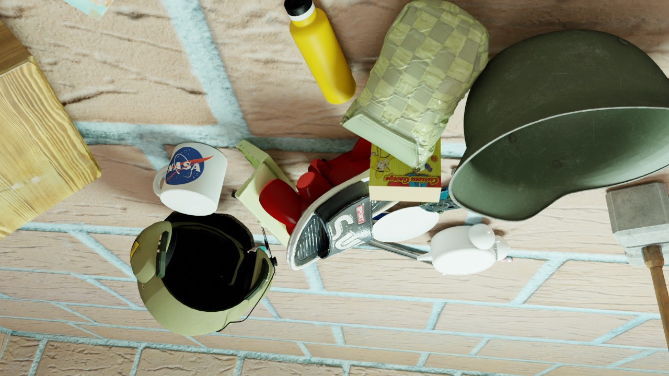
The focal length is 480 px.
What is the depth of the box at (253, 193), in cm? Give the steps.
Edge pixels: (241, 140), (286, 246)
Physical span ≈ 19.3 cm
Span in the image = sqrt((286 - 241)^2 + (246 - 140)^2) = 115 px
Distance from the camera = focal length * physical span / span in the image = 480 * 19.3 / 115 = 80.6 cm
